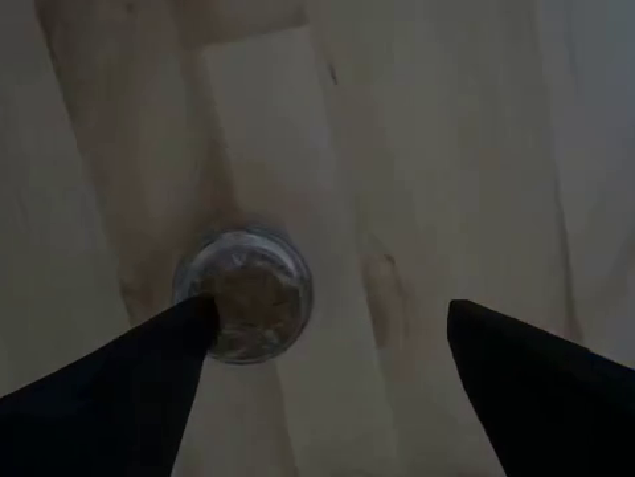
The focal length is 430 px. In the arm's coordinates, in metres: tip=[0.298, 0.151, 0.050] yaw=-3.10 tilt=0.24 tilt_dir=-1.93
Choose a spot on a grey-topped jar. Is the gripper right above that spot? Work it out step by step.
Grey-topped jar: pixel (245, 294)
Spot straight below the gripper: (302, 266)
Error right in the image ≈ -0.022 m
Error up in the image ≈ 0.005 m, after correcting for the viewing angle (in raw pixels, the point is below the landing spot)
Image right, in the arm's axes = (cos(yaw), sin(yaw)) = (cos(-3.10), sin(-3.10)) = (-0.999, -0.042)
Image up, in the arm's axes = (-sin(yaw), cos(yaw)) = (0.042, -0.999)
Move = error right × image right + error up × image up = -0.022 × (-0.999, -0.042) + 0.005 × (0.042, -0.999) = (0.022, -0.004) m
Goal = tip + move = (0.298, 0.151) + (0.022, -0.004) = (0.320, 0.147) m
Length of the move = √(0.022² + (-0.004)²) = 0.022 m
Lined up (within 0.02 m)? 0.022 ≥ 0.02, so no
